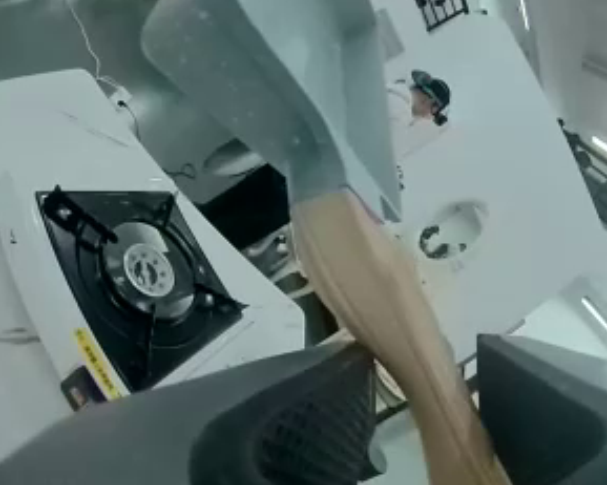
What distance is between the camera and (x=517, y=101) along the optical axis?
2.291 m

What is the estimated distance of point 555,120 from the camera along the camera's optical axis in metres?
1.978

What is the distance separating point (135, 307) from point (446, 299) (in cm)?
205.9

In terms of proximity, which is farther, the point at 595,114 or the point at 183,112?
the point at 595,114

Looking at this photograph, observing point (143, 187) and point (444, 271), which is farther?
point (444, 271)

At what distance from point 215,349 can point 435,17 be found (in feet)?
17.357

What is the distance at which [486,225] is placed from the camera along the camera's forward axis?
2.051 metres

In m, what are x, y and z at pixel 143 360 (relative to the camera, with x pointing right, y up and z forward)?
(-0.159, -0.115, 0.319)

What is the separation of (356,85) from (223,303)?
0.357 metres

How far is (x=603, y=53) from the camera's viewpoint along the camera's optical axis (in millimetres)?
3190

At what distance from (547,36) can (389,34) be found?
121.64 inches

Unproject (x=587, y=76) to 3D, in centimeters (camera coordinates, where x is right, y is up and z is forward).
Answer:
(518.7, 312.4, 383.4)

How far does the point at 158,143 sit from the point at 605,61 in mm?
6684

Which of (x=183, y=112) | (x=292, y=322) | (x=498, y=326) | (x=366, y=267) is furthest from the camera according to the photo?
(x=183, y=112)

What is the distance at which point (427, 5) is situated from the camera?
364.3 cm

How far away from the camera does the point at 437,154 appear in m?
2.601

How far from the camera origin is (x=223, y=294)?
46.4 centimetres

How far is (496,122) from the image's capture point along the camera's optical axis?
2.343 m

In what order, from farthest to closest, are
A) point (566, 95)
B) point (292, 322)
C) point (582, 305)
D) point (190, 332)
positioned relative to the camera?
1. point (566, 95)
2. point (582, 305)
3. point (292, 322)
4. point (190, 332)

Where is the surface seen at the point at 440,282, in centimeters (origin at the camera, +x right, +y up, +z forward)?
(93.3, -30.6, 210.2)

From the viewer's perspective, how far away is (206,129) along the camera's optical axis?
2711mm

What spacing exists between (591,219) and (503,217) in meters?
0.649

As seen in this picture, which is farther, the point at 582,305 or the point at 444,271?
the point at 582,305
